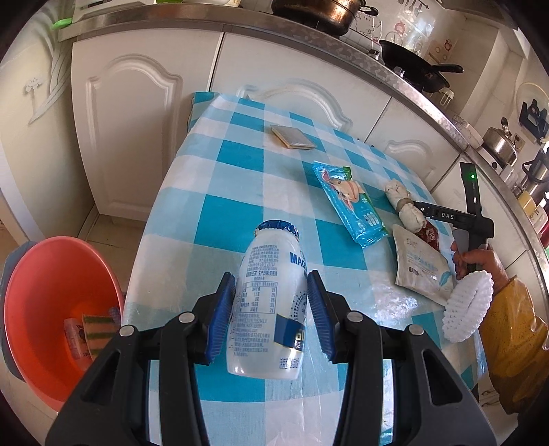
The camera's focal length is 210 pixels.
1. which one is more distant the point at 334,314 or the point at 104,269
The point at 104,269
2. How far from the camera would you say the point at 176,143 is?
About 462 mm
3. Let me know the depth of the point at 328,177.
About 252 mm
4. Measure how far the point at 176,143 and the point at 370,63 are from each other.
About 492 mm
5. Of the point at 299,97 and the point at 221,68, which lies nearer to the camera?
The point at 221,68
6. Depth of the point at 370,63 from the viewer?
About 309 mm
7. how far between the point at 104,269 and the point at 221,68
About 412 mm
